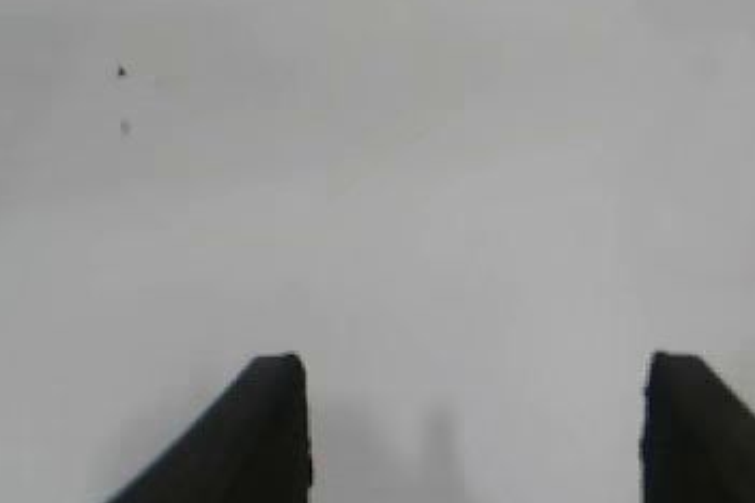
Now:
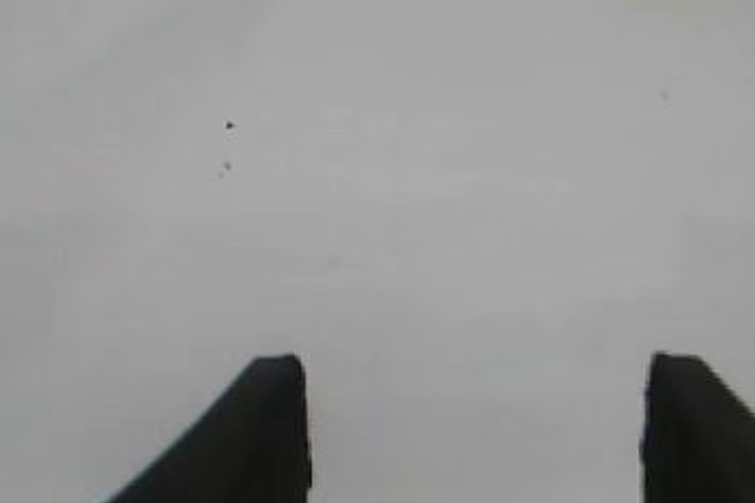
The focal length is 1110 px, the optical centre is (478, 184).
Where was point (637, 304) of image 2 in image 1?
[617, 268]
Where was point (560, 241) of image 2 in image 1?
[532, 194]
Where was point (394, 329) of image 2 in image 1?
[353, 310]
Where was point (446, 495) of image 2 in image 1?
[417, 498]
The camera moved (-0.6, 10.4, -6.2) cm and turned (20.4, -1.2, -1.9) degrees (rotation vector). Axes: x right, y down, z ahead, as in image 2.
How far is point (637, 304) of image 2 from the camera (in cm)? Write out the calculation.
Same point in image 1: (617, 268)
Lens distortion: small
Without the rotation = (617, 268) rotated by (-20.4, 1.2, 1.9) degrees = (646, 702)
Parallax in y = 702 − 304 = 398 px
Pixels from centre = 702 − 184 = 518 px
Depth = (focal length × move down − pixels from centre × move ahead) / parallax = (1110 × 10.4 − 518 × (-6.2)) / 398 = (11544 − (-3211.6)) / 398 = 14755.6 / 398 = 37.1 cm
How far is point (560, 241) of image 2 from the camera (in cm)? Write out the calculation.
Same point in image 1: (532, 194)
Lens distortion: small
Without the rotation = (532, 194) rotated by (-20.4, 1.2, 1.9) degrees = (553, 611)
Parallax in y = 611 − 241 = 370 px
Pixels from centre = 611 − 184 = 427 px
Depth = (focal length × move down − pixels from centre × move ahead) / parallax = (1110 × 10.4 − 427 × (-6.2)) / 370 = (11544 − (-2647.4)) / 370 = 14191.4 / 370 = 38.4 cm
